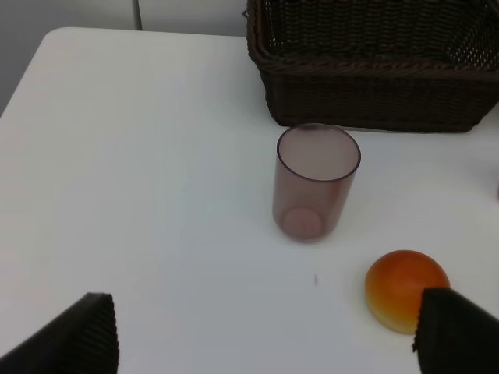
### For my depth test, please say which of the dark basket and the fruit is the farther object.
the dark basket

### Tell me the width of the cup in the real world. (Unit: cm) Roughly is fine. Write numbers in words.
seven centimetres

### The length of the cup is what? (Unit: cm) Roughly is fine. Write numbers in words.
eleven centimetres

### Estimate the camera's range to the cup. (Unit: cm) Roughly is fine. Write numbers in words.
thirty-eight centimetres

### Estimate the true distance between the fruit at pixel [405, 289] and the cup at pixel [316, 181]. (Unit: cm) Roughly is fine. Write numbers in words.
eleven centimetres

